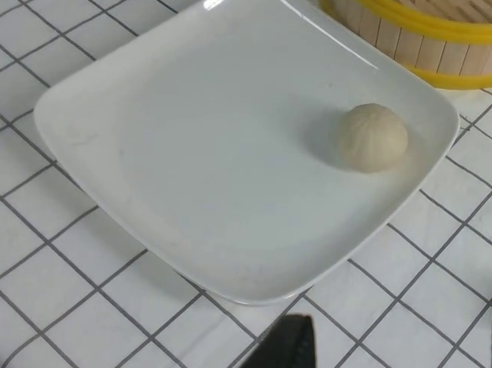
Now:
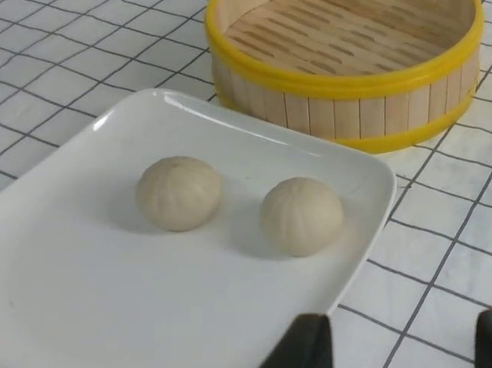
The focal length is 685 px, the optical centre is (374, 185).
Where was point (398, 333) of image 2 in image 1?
[428, 258]
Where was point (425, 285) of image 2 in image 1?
[460, 223]
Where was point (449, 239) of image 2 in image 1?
[490, 188]
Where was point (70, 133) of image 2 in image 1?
[184, 0]
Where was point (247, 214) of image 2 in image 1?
[325, 120]
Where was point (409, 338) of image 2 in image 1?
[436, 264]
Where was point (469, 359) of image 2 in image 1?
[480, 294]
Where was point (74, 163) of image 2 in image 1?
[185, 33]
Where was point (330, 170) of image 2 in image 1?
[404, 97]
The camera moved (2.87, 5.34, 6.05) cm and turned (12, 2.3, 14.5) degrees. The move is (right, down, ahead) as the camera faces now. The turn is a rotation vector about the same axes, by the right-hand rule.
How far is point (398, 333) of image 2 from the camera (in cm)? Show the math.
Same point in image 1: (428, 258)
Lens distortion: small
Without the rotation = (428, 258) rotated by (-12, -2.3, -14.5) degrees = (438, 393)
Shift in y = 393 - 333 = 60 px
Pixels from centre = 393 - 185 = 208 px
Depth = (focal length * move down - pixels from centre * move ahead) / shift = (685 * 5.34 - 208 * 6.05) / 60 = (3657.9 - 1258.4) / 60 = 2399.5 / 60 = 40.0 cm
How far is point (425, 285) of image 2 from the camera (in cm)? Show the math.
Same point in image 1: (460, 223)
Lens distortion: small
Without the rotation = (460, 223) rotated by (-12, -2.3, -14.5) degrees = (460, 348)
Shift in y = 348 - 285 = 63 px
Pixels from centre = 348 - 185 = 163 px
Depth = (focal length * move down - pixels from centre * move ahead) / shift = (685 * 5.34 - 163 * 6.05) / 63 = (3657.9 - 986.15) / 63 = 2671.75 / 63 = 42.4 cm
